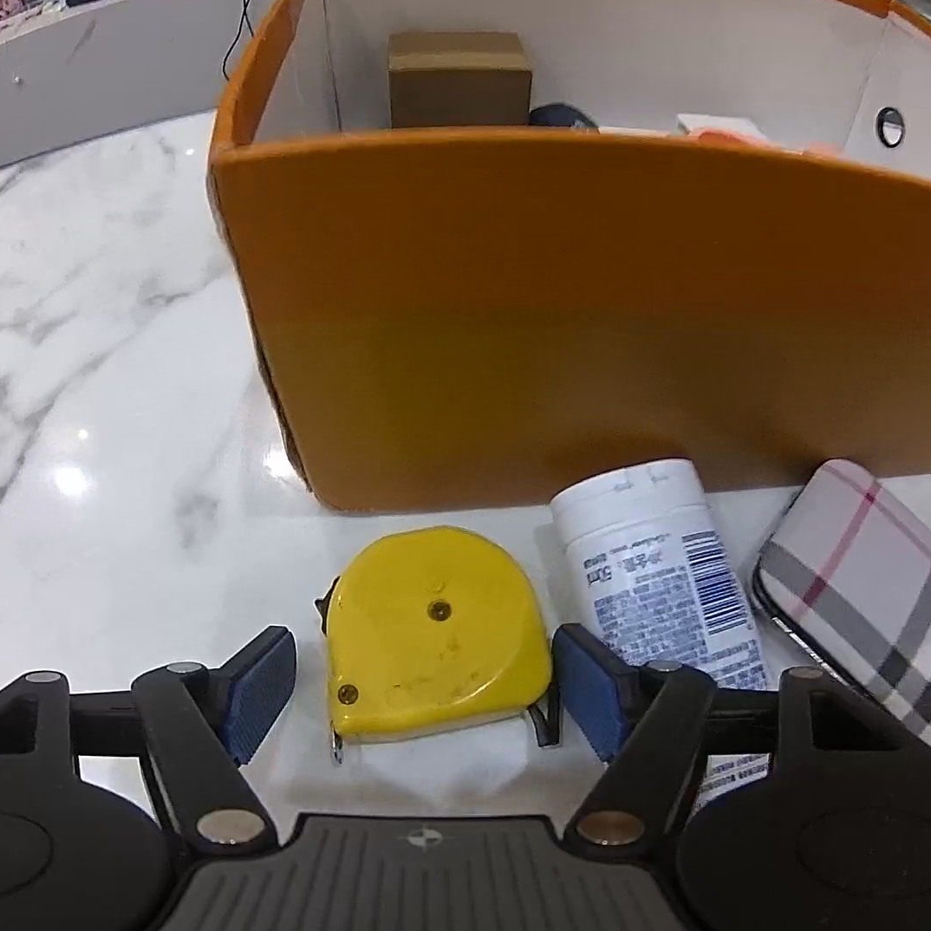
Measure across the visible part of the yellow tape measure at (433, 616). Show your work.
True size ≈ 4.9 cm
Opposite edges: (425, 528), (445, 732)
Apparent size = √((445 - 425)² + (732 - 528)²) = 205 px
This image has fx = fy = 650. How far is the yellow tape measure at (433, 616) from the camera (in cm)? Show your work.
Depth = focal length × true size / apparent size = 650 × 4.9 / 205 = 15.5 cm
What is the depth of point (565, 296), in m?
0.112
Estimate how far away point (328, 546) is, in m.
0.179
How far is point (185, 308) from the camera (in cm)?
23.2
